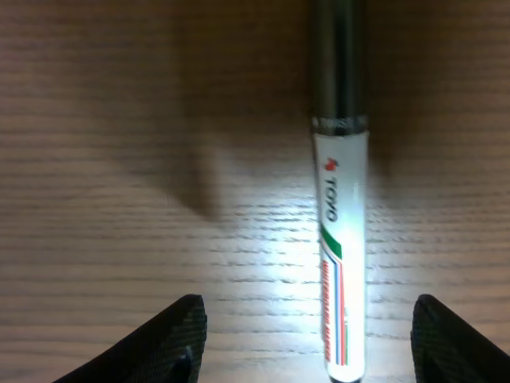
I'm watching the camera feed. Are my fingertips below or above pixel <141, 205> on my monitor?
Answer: The fingertips appear below pixel <141, 205> in the picture.
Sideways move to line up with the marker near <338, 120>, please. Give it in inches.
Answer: Estimate: 0.4 inches to the right.
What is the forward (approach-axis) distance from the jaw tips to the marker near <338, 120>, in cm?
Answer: 2.2 centimeters.
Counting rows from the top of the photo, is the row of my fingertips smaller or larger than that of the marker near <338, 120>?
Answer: The row number is larger for the fingertips.
